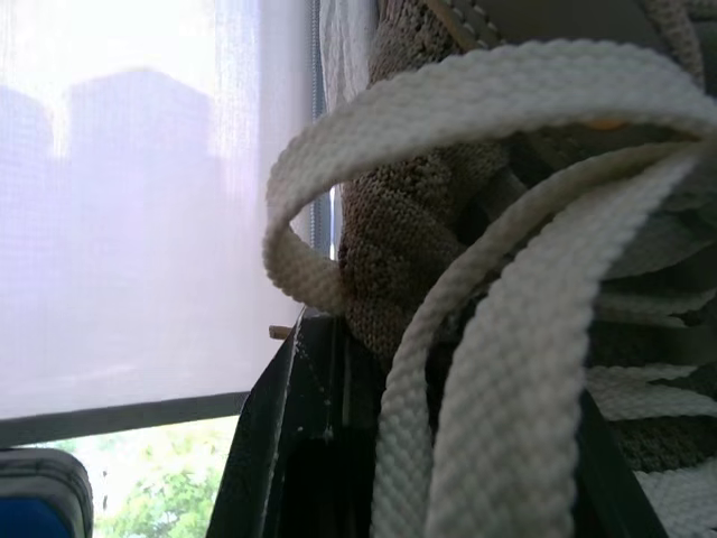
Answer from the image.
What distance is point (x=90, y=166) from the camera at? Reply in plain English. Roughly 47.6 cm from the viewpoint.
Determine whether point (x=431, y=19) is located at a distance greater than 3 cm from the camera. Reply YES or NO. YES
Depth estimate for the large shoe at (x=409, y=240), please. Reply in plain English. Looks like 7.1 cm.
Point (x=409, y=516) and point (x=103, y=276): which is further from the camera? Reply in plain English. That's point (x=103, y=276).
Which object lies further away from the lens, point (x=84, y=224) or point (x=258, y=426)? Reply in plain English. I'd go with point (x=84, y=224).
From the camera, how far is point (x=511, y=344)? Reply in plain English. Maybe 5.5 cm.
